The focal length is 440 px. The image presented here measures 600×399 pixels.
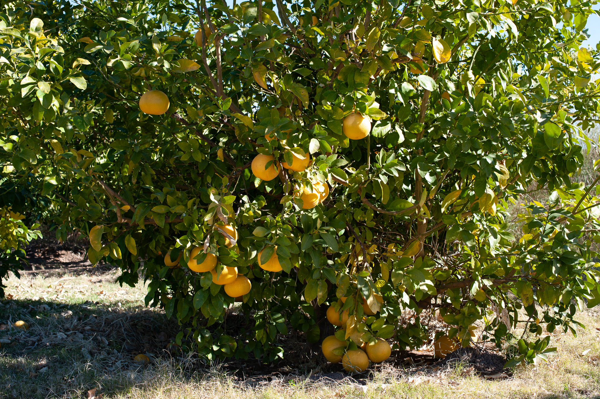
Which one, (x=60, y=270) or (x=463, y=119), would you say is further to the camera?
(x=60, y=270)

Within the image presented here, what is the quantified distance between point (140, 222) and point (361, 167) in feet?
3.53

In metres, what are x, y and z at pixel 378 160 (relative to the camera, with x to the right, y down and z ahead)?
(0.36, -0.18, 2.04)

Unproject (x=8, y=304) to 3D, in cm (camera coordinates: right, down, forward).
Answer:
(-272, 97, 414)

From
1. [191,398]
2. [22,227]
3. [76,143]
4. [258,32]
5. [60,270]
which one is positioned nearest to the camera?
[258,32]

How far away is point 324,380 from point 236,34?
6.17 feet

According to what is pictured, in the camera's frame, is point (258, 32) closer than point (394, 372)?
Yes

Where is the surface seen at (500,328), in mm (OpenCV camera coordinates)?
(1243, 801, 2756)

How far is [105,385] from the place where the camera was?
2369mm

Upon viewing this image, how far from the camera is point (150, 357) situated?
297 cm

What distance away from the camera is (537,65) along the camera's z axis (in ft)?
7.88

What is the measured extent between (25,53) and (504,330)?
9.47 feet

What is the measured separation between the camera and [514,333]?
3.44 meters

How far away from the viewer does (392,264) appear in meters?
2.48

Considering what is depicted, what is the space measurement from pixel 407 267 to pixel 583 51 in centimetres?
139

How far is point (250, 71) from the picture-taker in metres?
1.85

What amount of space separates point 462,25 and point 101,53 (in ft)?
5.80

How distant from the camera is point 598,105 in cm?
218

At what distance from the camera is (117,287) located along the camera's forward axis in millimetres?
6027

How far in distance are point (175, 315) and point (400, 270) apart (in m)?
1.86

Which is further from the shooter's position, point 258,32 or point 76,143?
point 76,143

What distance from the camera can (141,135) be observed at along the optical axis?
238cm

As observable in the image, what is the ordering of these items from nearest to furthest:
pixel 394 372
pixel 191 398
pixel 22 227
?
pixel 191 398 < pixel 394 372 < pixel 22 227
